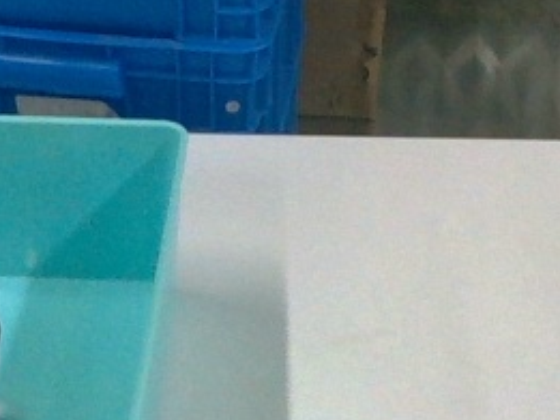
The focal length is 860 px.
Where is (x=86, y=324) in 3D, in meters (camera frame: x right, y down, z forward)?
(-0.099, 0.058, 0.449)

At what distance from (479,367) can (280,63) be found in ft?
1.19

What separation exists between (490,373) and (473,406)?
2.5cm

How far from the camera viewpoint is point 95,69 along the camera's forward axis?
2.089 feet

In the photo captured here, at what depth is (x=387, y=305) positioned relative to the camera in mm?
482

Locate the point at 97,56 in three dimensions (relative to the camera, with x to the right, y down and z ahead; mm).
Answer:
(-139, -117, 646)

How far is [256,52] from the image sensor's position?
0.64 m

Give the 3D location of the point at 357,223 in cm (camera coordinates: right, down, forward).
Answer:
(4.7, 0.8, 53.9)

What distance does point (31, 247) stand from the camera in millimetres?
463

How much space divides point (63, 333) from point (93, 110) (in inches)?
10.66

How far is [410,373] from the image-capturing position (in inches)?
17.49

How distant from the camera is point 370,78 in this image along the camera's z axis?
1.11 m

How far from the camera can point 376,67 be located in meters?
1.11

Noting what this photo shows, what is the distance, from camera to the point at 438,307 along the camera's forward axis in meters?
0.48

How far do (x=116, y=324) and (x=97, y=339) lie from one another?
13 millimetres

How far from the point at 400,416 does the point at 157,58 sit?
338 millimetres

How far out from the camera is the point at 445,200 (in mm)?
567
